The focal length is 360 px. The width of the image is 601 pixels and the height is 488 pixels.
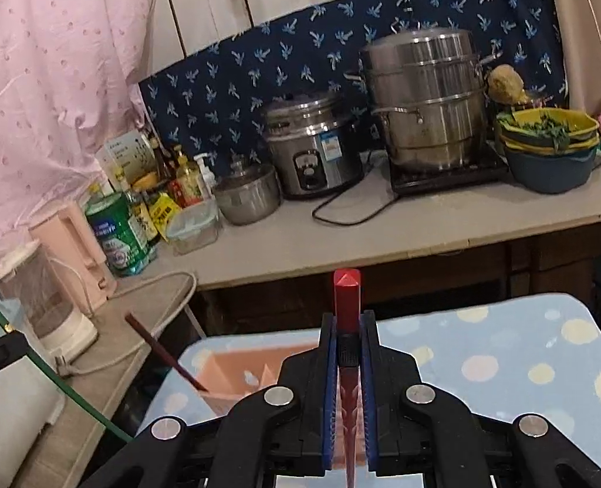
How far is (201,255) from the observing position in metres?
0.90

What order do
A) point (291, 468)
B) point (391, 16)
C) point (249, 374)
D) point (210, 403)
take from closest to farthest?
point (291, 468)
point (210, 403)
point (249, 374)
point (391, 16)

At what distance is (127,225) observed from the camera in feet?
2.91

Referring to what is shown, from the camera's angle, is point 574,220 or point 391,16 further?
point 391,16

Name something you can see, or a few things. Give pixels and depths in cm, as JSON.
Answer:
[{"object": "rice cooker", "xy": [311, 146], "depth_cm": 89.5}, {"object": "blue dotted cloth", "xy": [540, 369], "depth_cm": 35.5}, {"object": "steel steamer pot", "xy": [426, 111], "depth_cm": 70.3}, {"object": "counter", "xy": [405, 229], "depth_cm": 70.7}, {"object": "salmon-pink utensil holder", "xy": [241, 369], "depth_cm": 38.1}, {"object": "dark red chopstick", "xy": [159, 350], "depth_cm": 30.8}]

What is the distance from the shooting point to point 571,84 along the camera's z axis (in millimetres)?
762

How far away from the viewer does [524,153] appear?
2.059 feet

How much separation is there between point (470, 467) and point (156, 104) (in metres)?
1.41

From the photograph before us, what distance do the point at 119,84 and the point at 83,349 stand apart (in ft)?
2.87

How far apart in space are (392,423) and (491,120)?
3.090 ft

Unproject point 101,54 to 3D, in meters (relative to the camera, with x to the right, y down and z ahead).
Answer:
(-0.664, -0.593, 0.928)

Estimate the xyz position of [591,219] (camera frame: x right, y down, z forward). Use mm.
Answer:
(548, -44, 529)

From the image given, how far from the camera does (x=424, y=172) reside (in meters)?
0.80

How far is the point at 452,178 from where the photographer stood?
767 mm

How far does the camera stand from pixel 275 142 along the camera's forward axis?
0.93 meters

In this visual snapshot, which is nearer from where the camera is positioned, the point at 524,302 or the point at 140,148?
the point at 524,302

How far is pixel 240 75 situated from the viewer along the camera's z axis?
1105 millimetres

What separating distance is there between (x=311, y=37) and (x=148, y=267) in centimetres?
82.5
